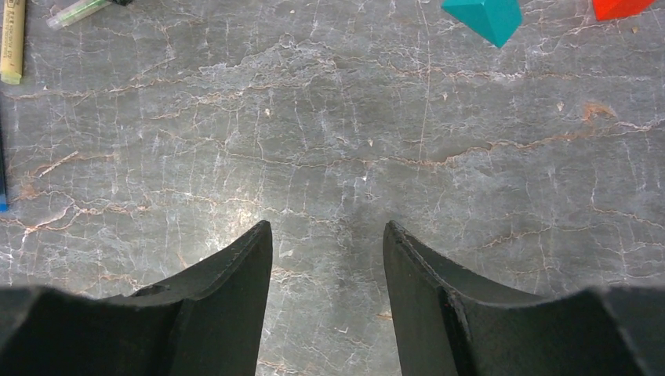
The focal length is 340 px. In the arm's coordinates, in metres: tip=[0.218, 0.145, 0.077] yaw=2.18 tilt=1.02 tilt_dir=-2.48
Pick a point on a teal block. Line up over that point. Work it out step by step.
Teal block: pixel (492, 16)
Where the gripper would land: (338, 229)
Offset right in the picture: about 0.098 m
Offset up in the picture: about 0.132 m
Picture right, in the arm's axes = (cos(yaw), sin(yaw)) = (cos(2.18), sin(2.18)) = (-0.572, 0.820)
Picture up, in the arm's axes = (-sin(yaw), cos(yaw)) = (-0.820, -0.572)
Move = offset right * picture right + offset up * picture up = 0.098 * (-0.572, 0.820) + 0.132 * (-0.820, -0.572) = (-0.164, 0.005) m
New position = tip + move = (0.218, 0.145) + (-0.164, 0.005) = (0.054, 0.150) m
Distance to move = sqrt((-0.164)^2 + 0.005^2) = 0.164 m
Already lined up (within 0.02 m)? 0.164 >= 0.02, so no
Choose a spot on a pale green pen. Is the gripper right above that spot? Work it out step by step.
Pale green pen: pixel (70, 19)
Where the gripper would land: (338, 229)
Offset right in the picture: about -0.199 m
Offset up in the picture: about 0.156 m
Picture right, in the arm's axes = (cos(yaw), sin(yaw)) = (cos(2.18), sin(2.18)) = (-0.572, 0.820)
Picture up, in the arm's axes = (-sin(yaw), cos(yaw)) = (-0.820, -0.572)
Move = offset right * picture right + offset up * picture up = -0.199 * (-0.572, 0.820) + 0.156 * (-0.820, -0.572) = (-0.014, -0.252) m
New position = tip + move = (0.218, 0.145) + (-0.014, -0.252) = (0.204, -0.107) m
Distance to move = sqrt((-0.014)^2 + (-0.252)^2) = 0.252 m
Lined up (within 0.02 m)? 0.252 >= 0.02, so no
